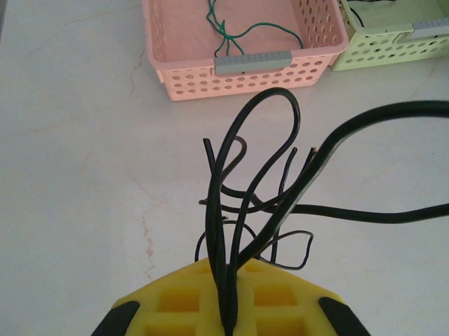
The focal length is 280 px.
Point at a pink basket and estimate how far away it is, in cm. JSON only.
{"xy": [183, 41], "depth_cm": 37.6}
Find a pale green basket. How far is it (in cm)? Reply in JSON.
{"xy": [404, 31], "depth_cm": 29.3}
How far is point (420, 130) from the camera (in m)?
0.347
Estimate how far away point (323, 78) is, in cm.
36.7
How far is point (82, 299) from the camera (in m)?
0.282
